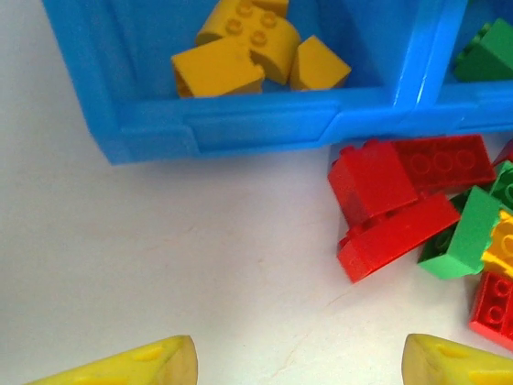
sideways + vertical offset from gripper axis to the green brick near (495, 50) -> Right by 131 mm, up by 70 mm.
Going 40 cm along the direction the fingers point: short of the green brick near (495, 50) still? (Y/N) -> N.
